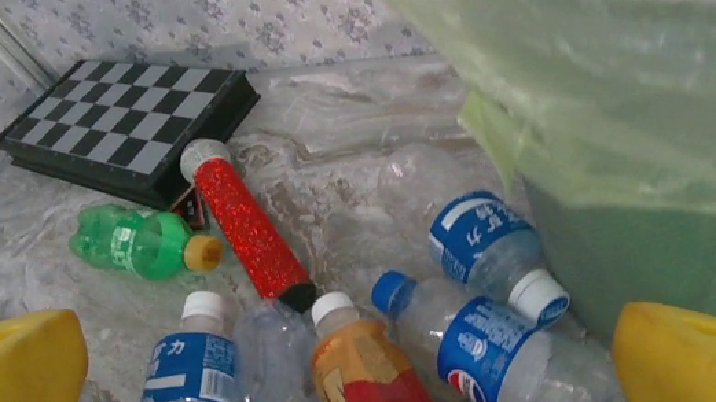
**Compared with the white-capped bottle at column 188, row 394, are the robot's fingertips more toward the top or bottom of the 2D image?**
The robot's fingertips are closer to the top edge than the white-capped bottle at column 188, row 394.

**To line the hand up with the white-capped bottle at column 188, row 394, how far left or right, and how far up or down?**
That's 10.0 cm left and 22.5 cm down.

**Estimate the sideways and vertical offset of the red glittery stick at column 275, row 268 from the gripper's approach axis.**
The in-plane displacement from the gripper axis to the red glittery stick at column 275, row 268 amounts to 5.4 cm left and 20.1 cm down.

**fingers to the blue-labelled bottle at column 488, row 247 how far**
The fingertips are 25.9 cm from the blue-labelled bottle at column 488, row 247.

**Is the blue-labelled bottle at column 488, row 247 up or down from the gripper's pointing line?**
For pointing at the blue-labelled bottle at column 488, row 247, the required vertical shift in the gripper's frame is down.

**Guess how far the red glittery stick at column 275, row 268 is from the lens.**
Roughly 41.4 cm.

